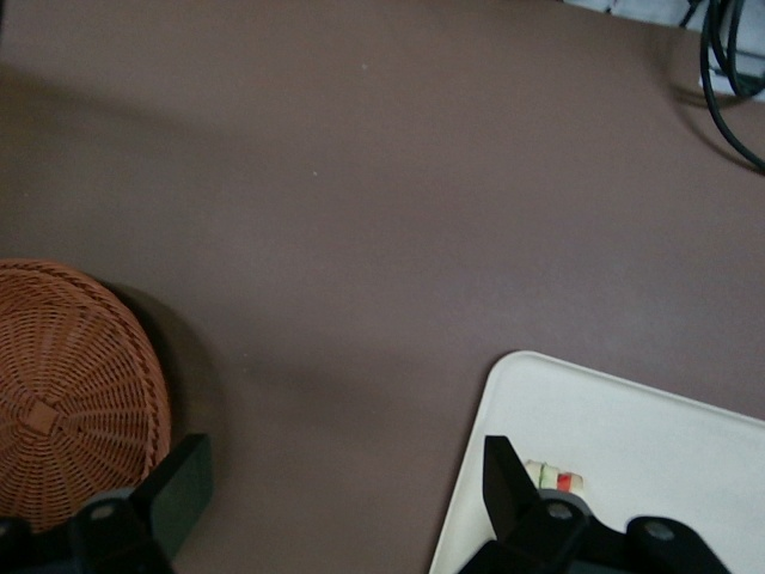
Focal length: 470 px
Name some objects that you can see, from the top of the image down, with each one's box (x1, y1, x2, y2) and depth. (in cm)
- brown wicker basket: [0, 259, 171, 531], 42.7 cm
- white tray: [430, 352, 765, 574], 39.5 cm

